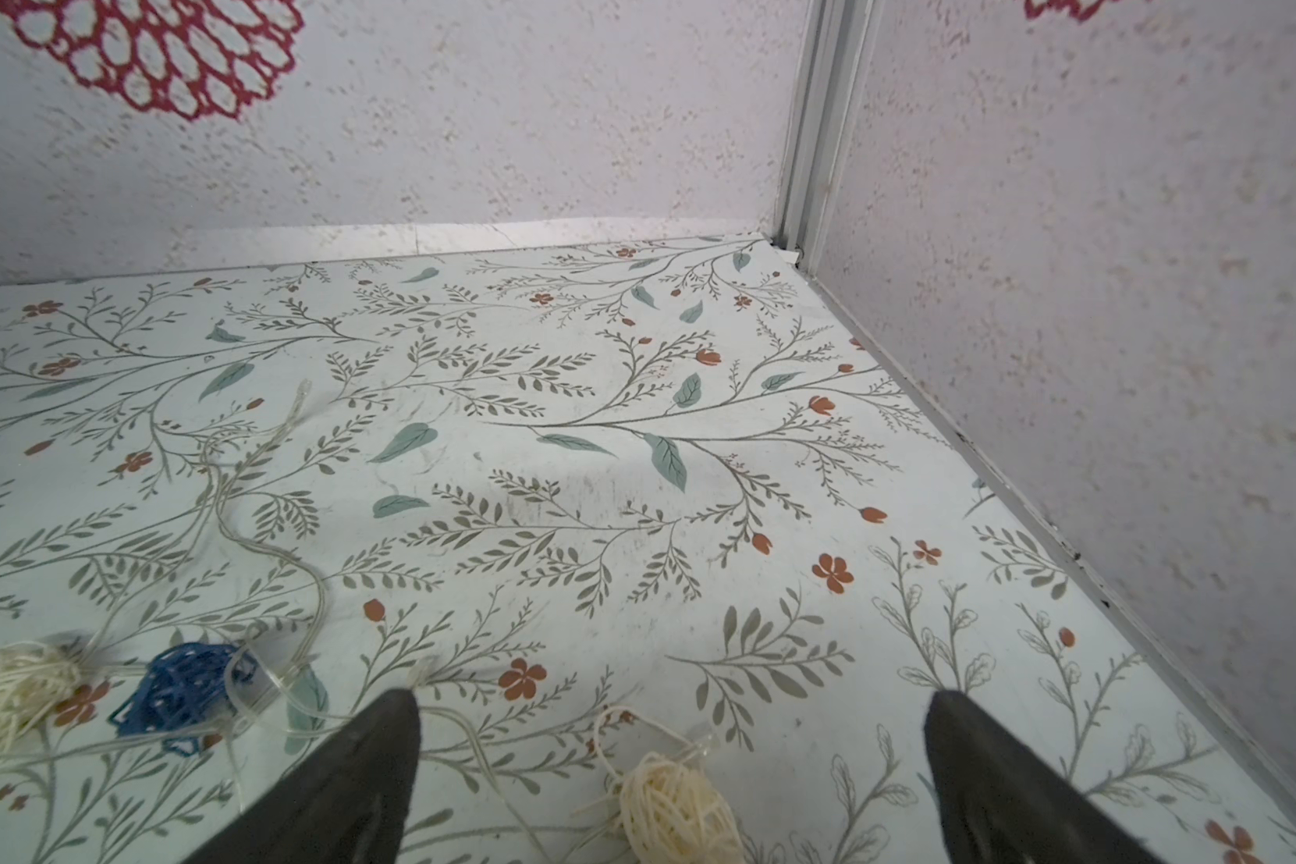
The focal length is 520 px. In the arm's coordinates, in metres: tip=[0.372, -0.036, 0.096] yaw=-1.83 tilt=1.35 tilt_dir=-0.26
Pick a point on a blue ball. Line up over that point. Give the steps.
Blue ball: pixel (175, 693)
Spot straight below the gripper: (669, 836)
Gap right in the picture ≈ -0.146 m
Gap up in the picture ≈ 0.029 m
Picture right, in the arm's axes = (cos(yaw), sin(yaw)) = (cos(-1.83), sin(-1.83)) = (-0.256, -0.967)
Picture up, in the arm's axes = (-sin(yaw), cos(yaw)) = (0.967, -0.256)
Move = gap right × picture right + gap up × picture up = -0.146 × (-0.256, -0.967) + 0.029 × (0.967, -0.256) = (0.065, 0.134) m
New position = tip + move = (0.372, -0.036) + (0.065, 0.134) = (0.437, 0.098) m
Distance to move = √(0.065² + 0.134²) = 0.149 m
Lined up to begin with (within 0.02 m)? 0.149 ≥ 0.02, so no
